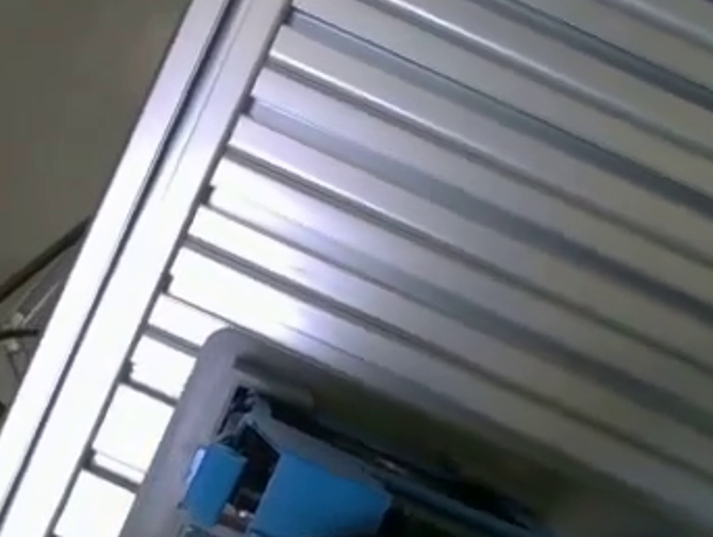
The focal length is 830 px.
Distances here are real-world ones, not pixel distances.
The segment joining the point at (435, 34) and the point at (1, 190) has a length of 90.7 cm.
The depth of the point at (412, 100) is 35.2 cm.
In camera coordinates, the point at (71, 167) has a depth of 111.0 cm.
Looking through the camera, the point at (454, 165) is about 35.0 cm away.
The camera is separated from the point at (699, 348) by 35.5 cm.
The point at (435, 34) is at a depth of 35.5 cm.
From where the picture was taken, the point at (304, 394) is about 33.2 cm away.
The estimated depth of the point at (1, 190) from the camera is 109.7 cm.
